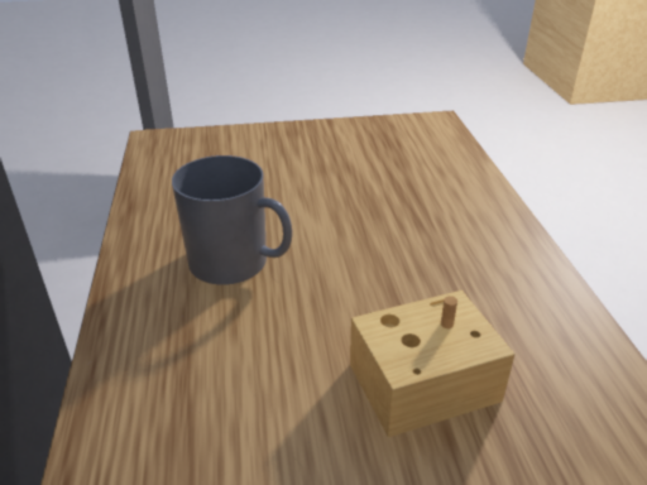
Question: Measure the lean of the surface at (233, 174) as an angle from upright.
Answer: 1 degree

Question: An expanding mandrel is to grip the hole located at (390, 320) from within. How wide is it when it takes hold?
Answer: 0.7 inches

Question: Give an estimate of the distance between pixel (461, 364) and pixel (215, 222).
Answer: 10.5 inches

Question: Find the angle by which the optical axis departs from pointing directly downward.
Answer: 54 degrees

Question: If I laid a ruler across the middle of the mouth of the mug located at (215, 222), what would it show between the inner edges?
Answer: 3.4 inches

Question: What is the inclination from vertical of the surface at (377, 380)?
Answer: 0 degrees

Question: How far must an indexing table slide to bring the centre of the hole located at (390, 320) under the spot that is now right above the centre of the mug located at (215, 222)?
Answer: 8.9 inches

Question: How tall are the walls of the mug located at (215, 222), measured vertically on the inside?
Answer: 3.9 inches

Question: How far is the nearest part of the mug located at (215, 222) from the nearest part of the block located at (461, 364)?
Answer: 5.3 inches

